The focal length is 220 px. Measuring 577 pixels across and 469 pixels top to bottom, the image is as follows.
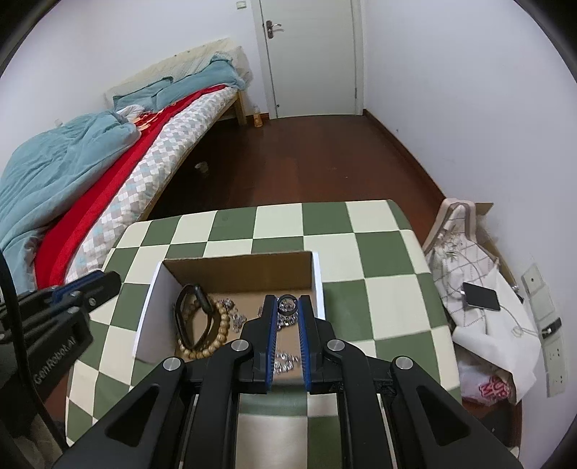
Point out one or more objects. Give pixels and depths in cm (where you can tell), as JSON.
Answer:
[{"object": "phone", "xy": [481, 296]}, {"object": "white door", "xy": [310, 58], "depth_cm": 144.0}, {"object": "open cardboard box", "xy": [317, 278], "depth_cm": 19.6}, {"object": "black strap", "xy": [188, 318], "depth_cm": 25.4}, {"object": "wooden bead bracelet", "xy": [223, 327]}]

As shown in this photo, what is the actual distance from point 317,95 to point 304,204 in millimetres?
1939

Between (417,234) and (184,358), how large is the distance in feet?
3.186

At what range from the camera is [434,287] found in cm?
24.6

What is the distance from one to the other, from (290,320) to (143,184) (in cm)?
56.9

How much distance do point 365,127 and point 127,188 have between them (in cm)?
183.1

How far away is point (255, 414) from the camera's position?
0.583ft

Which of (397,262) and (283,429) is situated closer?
(283,429)

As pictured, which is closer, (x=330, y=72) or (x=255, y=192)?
(x=255, y=192)

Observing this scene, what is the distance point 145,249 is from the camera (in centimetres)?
34.6

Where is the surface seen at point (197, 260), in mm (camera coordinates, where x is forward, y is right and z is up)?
(229, -98, -17)

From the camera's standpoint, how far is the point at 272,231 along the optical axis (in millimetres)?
338

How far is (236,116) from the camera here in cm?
189.3

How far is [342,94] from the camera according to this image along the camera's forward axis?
1715 mm

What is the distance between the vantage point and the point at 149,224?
39.0cm

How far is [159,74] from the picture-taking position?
136.1 cm

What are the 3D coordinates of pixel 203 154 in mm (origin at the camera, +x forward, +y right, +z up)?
(1576, -661, 720)

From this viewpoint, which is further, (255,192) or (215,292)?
(255,192)
